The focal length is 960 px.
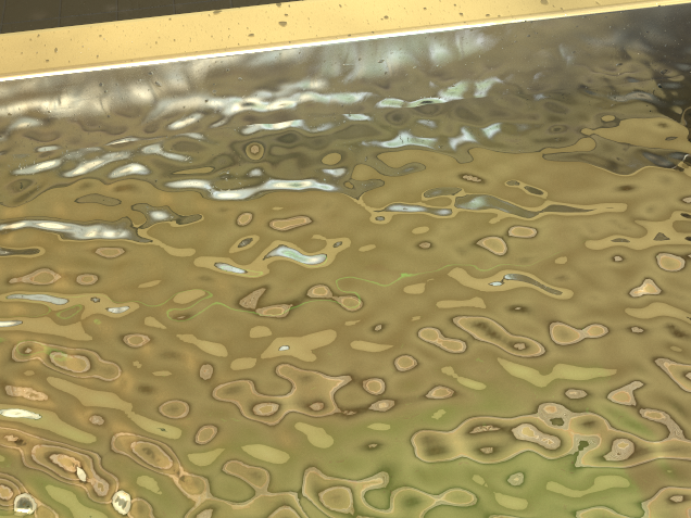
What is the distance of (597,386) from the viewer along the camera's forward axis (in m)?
0.93

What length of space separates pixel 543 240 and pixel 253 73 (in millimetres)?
390

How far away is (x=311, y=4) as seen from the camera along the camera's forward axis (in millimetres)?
1181

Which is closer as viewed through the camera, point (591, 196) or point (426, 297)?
point (426, 297)

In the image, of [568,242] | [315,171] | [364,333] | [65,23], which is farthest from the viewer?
[65,23]

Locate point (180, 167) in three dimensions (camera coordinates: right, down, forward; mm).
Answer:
(-198, -109, 1143)

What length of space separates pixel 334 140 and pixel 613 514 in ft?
1.79

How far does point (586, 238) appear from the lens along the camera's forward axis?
1.07 metres

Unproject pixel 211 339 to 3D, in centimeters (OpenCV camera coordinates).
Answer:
(-14, 8, 97)

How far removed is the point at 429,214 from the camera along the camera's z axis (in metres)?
1.09

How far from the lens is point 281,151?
117cm

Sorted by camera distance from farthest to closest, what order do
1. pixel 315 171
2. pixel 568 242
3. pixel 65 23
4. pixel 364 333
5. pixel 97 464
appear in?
1. pixel 65 23
2. pixel 315 171
3. pixel 568 242
4. pixel 364 333
5. pixel 97 464

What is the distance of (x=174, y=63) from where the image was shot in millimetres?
1111

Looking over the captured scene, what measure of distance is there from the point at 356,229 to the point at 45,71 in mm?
406

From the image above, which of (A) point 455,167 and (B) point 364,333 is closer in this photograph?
(B) point 364,333

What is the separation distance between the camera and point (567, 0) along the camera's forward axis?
118cm

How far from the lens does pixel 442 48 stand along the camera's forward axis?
117 cm

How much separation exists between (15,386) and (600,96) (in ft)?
2.58

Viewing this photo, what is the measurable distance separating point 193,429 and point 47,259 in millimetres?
283

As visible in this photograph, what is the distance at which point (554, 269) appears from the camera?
40.7 inches

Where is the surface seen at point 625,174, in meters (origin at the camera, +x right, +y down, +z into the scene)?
(0.32, -0.10, 1.13)

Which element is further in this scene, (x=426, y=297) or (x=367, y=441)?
(x=426, y=297)

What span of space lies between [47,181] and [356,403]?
1.56ft
